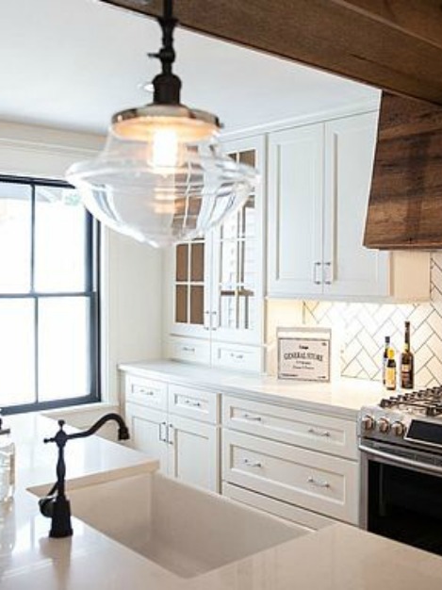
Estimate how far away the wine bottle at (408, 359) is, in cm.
352.1
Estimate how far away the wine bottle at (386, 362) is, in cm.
361.7
